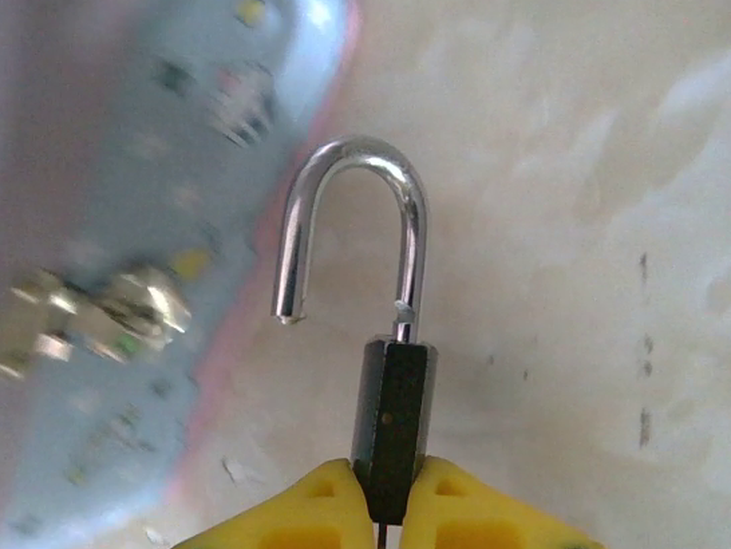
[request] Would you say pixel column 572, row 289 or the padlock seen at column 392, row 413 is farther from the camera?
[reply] Pixel column 572, row 289 is more distant.
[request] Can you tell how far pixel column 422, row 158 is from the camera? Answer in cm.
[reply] 12 centimeters.
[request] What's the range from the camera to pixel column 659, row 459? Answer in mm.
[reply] It's roughly 102 millimeters from the lens.
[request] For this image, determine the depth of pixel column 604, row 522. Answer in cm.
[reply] About 11 centimeters from the camera.
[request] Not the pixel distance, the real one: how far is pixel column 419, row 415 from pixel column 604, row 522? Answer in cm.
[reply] Just about 5 centimeters.
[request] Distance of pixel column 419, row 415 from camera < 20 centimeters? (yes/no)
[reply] Yes.
